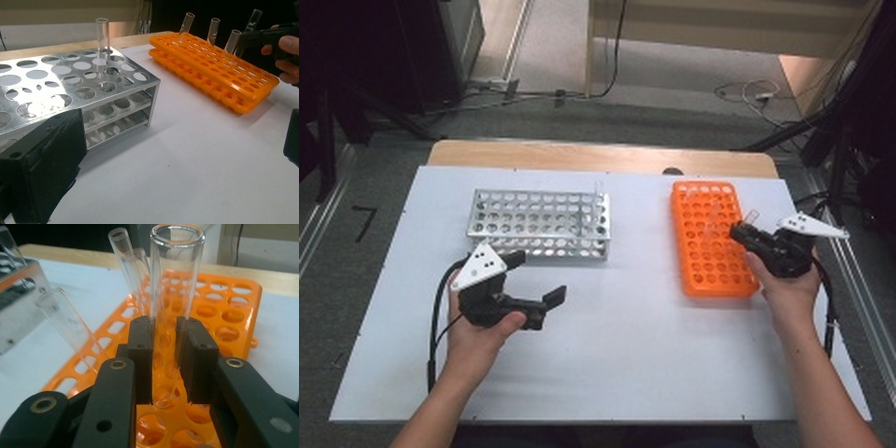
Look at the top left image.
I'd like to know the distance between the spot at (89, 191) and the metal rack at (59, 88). 10.2 cm
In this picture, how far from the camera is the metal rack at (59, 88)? 19.4 cm
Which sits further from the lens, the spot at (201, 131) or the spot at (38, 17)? The spot at (38, 17)
